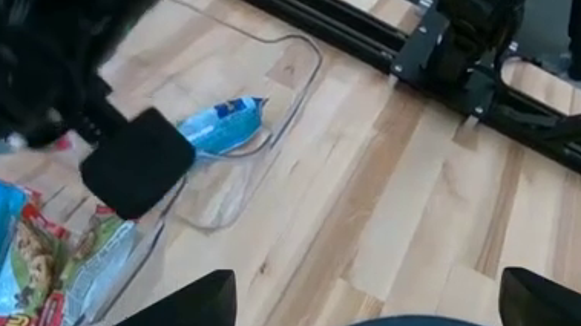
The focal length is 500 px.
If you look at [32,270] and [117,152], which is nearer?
[117,152]

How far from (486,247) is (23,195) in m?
0.406

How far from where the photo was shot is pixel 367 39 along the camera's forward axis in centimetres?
63.8

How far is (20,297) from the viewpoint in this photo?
0.317m

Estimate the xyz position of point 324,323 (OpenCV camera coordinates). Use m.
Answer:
(0.027, 0.128, 0.385)

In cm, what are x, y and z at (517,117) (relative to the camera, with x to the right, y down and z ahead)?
(27.4, -5.6, 58.6)

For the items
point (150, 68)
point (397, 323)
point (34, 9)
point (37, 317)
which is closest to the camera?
point (34, 9)

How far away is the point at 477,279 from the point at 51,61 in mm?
388

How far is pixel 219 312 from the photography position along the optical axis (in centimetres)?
9.3

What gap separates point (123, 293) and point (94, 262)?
0.112 feet

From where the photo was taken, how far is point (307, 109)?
54.7cm

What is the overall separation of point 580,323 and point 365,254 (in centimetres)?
36.8

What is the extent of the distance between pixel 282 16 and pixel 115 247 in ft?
1.267

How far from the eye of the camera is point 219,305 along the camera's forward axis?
92 millimetres

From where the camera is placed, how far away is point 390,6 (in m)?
0.727

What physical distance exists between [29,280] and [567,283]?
0.465 metres

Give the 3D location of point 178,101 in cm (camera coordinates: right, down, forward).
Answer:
(-11.0, -6.0, 51.2)

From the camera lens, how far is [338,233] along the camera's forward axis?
446 millimetres

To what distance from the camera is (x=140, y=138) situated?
25.5 centimetres

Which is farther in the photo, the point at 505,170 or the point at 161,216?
the point at 505,170

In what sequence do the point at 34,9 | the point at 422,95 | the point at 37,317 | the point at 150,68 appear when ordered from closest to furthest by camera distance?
1. the point at 34,9
2. the point at 37,317
3. the point at 150,68
4. the point at 422,95

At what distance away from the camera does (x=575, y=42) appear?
211.9 centimetres
